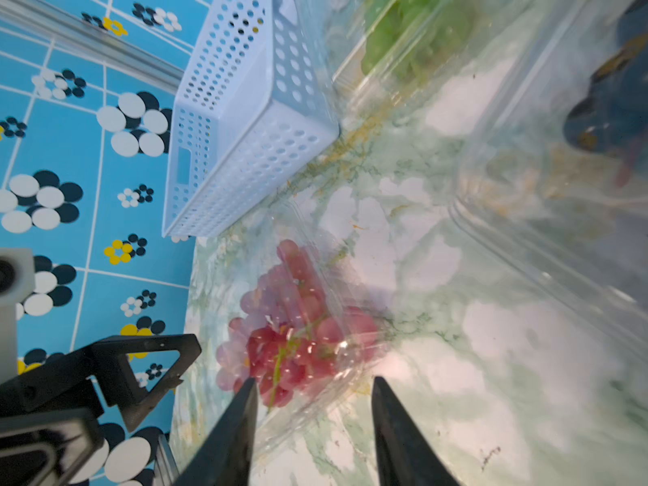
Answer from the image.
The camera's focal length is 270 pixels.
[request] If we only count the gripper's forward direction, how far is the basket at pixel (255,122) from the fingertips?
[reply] 16.5 centimeters.
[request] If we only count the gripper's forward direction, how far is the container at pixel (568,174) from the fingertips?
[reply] 6.2 centimeters.
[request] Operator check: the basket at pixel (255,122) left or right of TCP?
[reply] Left, that's it.
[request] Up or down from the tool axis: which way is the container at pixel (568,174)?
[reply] The gripper should go up.
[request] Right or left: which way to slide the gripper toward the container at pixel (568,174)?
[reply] My answer: right.
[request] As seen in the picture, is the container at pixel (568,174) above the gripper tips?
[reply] Yes.
